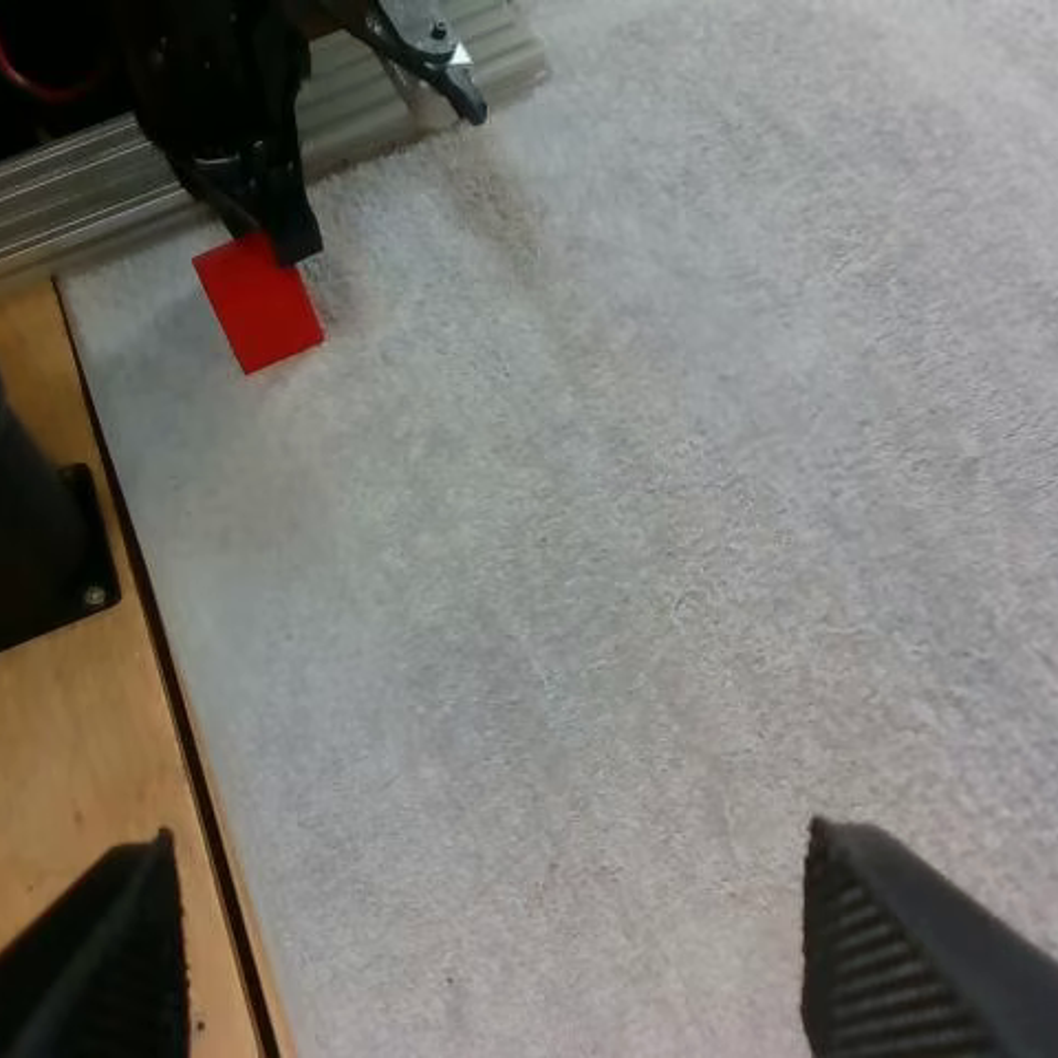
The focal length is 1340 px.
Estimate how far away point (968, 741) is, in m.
0.427
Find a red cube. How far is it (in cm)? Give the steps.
Location: (261, 305)
Edges: (235, 241), (285, 359)
Size in the image = √((285 - 235)² + (359 - 241)²) = 128 px
Real size ≈ 5.6 cm
Depth = focal length × real size / size in the image = 1340 × 5.6 / 128 = 58.6 cm
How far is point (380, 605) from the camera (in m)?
0.502
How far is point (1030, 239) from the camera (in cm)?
54.0
